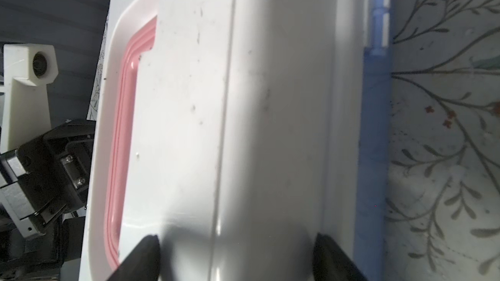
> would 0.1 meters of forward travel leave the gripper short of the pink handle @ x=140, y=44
no
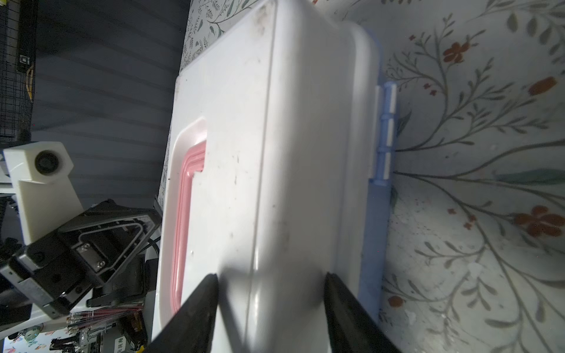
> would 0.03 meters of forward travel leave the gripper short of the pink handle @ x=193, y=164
yes
